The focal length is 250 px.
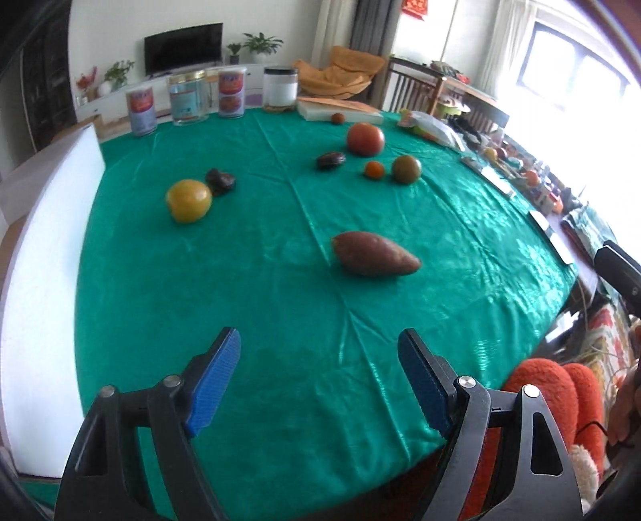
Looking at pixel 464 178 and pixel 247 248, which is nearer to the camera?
pixel 247 248

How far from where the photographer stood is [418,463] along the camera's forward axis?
0.434 feet

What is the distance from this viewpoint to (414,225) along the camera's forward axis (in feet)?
0.984

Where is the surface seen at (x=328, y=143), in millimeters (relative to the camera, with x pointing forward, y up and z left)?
(419, 225, -20)

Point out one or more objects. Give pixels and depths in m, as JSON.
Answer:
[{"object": "sweet potato", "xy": [375, 254], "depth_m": 0.213}, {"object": "yellow fruit", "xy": [188, 200], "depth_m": 0.225}, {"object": "dark fruit", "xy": [220, 182], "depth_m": 0.269}, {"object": "green-covered counter", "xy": [281, 321], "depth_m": 0.197}]

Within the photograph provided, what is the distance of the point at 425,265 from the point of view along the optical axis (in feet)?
0.852

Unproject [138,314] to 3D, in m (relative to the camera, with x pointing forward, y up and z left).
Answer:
(0.175, -0.044, 0.160)

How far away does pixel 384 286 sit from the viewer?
233 mm

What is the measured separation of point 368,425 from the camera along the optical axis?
15.2cm

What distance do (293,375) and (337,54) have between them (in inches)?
106.84

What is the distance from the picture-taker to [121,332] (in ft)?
0.529

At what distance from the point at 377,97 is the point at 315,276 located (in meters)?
2.614

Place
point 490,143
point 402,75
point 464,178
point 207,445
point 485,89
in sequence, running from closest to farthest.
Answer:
1. point 207,445
2. point 464,178
3. point 490,143
4. point 402,75
5. point 485,89

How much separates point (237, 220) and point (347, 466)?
25.6 cm

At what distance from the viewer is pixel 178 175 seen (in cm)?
30.5

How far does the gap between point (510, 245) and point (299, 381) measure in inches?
15.08

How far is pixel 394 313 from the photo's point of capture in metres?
0.215

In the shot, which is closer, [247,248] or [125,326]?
[125,326]
